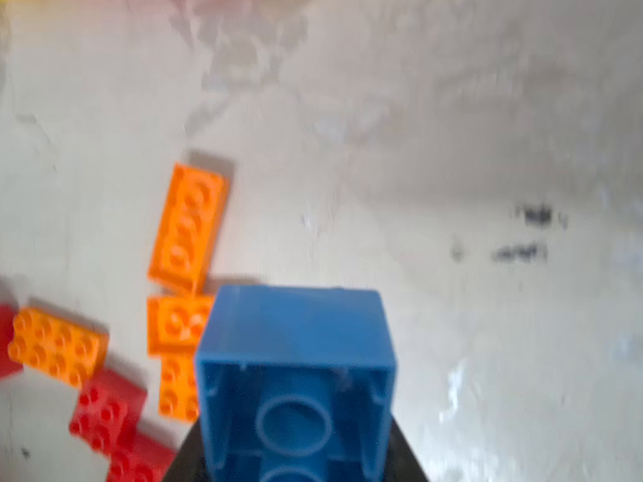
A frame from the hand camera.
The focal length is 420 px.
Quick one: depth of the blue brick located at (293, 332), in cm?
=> 6.9 centimeters
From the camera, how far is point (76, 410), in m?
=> 0.241 meters
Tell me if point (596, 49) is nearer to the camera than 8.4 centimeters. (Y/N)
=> N
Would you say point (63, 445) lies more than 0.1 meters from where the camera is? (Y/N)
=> Y
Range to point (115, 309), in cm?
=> 25.5 centimeters
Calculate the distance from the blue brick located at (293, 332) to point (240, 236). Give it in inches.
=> 6.8 inches
